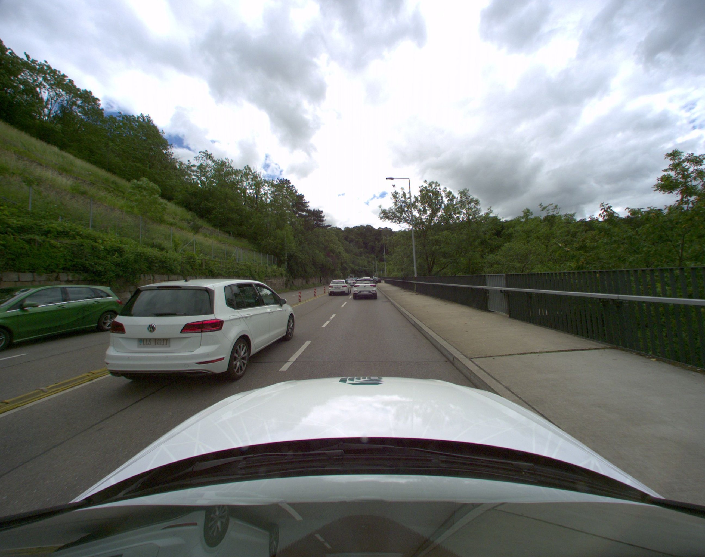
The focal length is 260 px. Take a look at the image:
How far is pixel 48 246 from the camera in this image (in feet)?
31.7

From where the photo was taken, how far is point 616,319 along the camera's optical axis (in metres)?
4.47

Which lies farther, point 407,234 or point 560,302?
point 407,234

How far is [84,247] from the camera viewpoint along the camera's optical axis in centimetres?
1084

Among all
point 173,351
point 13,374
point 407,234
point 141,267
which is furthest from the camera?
point 407,234

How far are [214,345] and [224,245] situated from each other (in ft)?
92.8

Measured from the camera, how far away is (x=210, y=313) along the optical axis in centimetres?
355

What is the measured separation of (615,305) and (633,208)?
11.8ft

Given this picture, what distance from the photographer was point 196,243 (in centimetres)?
2292

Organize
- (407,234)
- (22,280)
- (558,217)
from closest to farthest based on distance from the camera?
(22,280)
(558,217)
(407,234)

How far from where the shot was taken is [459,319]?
8264mm

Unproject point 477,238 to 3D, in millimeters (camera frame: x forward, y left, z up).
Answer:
(20739, -9415, 2958)

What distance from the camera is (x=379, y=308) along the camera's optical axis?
13.5 metres

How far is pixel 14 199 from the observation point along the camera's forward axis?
37.8 ft

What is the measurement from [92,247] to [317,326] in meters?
10.6

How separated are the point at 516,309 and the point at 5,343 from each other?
509 inches

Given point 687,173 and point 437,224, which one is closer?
point 687,173

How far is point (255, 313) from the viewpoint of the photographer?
4.78m

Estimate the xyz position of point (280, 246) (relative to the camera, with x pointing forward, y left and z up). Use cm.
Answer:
(3884, 1132, 439)

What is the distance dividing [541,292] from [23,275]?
15705 millimetres

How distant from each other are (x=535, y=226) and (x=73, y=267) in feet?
81.5

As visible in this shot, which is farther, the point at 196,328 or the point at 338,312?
the point at 338,312

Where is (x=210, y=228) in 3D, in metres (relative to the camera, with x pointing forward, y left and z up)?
(37.42, 20.85, 6.85)
